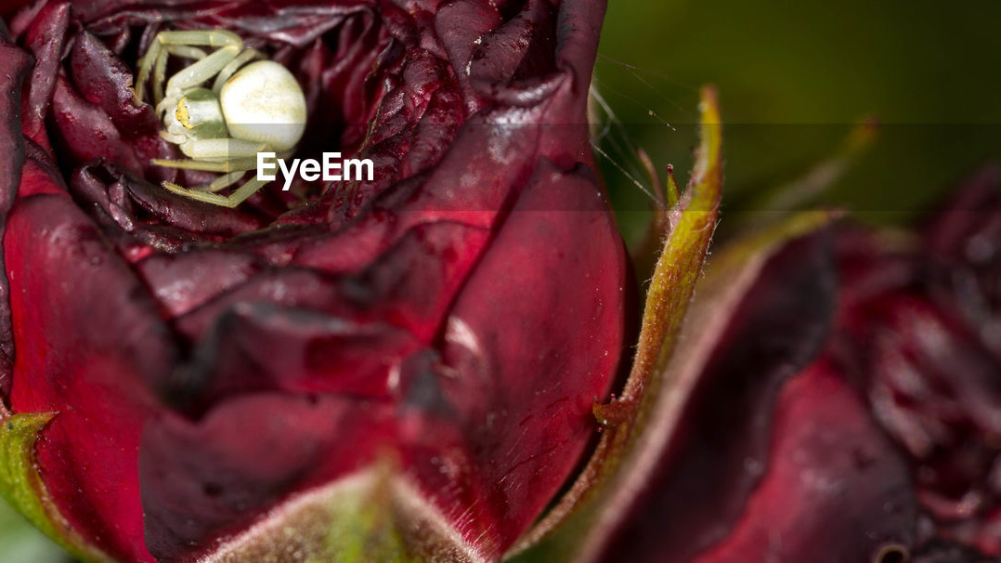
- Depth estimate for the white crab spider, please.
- 3.5 in
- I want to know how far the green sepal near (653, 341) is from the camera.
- 3.3 in
